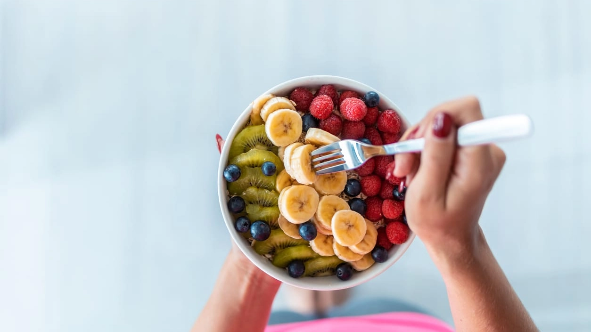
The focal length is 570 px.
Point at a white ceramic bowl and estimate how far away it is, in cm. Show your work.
Position in the image: (244, 241)
Edges: (295, 78), (309, 287)
Apparent size = sqrt((309 - 295)^2 + (287 - 78)^2) = 209 px
True size: about 17.6 cm
Depth = focal length * true size / apparent size = 570 * 17.6 / 209 = 48.0 cm
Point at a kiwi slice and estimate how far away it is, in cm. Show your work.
Position in the image: (276, 243)
Edges: (252, 246), (307, 241)
Apparent size = sqrt((307 - 252)^2 + (246 - 241)^2) = 55 px
True size: about 4.6 cm
Depth = focal length * true size / apparent size = 570 * 4.6 / 55 = 47.7 cm
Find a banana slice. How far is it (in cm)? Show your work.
Position in the image: (298, 203)
Edges: (283, 216), (315, 190)
Apparent size = sqrt((315 - 283)^2 + (216 - 190)^2) = 41 px
True size: about 3.3 cm
Depth = focal length * true size / apparent size = 570 * 3.3 / 41 = 45.9 cm
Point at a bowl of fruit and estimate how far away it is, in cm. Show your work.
Position in the image: (310, 201)
Edges: (296, 79), (332, 288)
Apparent size = sqrt((332 - 296)^2 + (288 - 79)^2) = 212 px
True size: about 17.7 cm
Depth = focal length * true size / apparent size = 570 * 17.7 / 212 = 47.6 cm
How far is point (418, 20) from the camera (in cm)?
62.7
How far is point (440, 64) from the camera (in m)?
0.621
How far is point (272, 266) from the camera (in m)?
0.481
